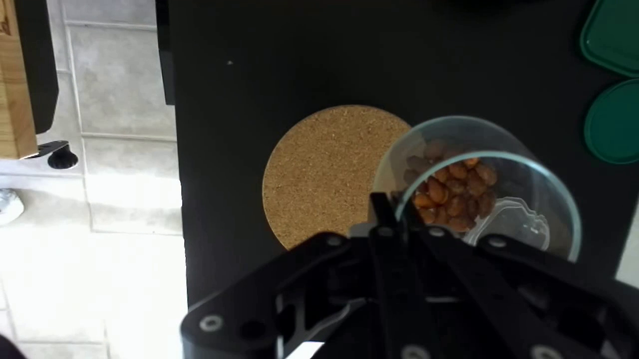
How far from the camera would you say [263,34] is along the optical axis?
1.119ft

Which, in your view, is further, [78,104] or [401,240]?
[78,104]

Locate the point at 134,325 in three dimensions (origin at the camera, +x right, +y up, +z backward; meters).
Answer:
(-0.695, -0.536, -1.356)

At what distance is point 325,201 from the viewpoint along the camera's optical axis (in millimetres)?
384

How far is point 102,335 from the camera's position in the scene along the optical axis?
53.57 inches

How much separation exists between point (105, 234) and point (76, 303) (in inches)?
12.12

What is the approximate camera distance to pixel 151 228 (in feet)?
4.02

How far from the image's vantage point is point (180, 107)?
1.173 feet

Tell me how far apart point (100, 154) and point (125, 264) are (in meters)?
0.39

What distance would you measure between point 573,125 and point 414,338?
40.6cm

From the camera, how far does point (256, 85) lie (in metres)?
0.35

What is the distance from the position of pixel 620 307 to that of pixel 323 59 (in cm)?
30.7

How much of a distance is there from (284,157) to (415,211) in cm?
23.5

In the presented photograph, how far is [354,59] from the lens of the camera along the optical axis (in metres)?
0.35

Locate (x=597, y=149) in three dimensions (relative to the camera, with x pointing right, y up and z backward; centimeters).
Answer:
(29.2, 3.4, -38.9)

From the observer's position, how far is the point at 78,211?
1.19 meters

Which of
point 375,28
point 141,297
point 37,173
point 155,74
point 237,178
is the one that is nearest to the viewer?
point 375,28

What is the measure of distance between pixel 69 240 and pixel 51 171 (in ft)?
0.79

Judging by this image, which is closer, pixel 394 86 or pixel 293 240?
pixel 394 86

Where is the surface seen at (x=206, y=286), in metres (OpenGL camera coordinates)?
(-0.131, -0.120, -0.417)

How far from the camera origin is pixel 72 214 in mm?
1194

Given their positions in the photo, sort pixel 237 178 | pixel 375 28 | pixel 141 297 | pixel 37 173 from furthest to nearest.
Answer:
1. pixel 141 297
2. pixel 37 173
3. pixel 237 178
4. pixel 375 28

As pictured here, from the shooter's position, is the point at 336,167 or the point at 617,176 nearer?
the point at 336,167
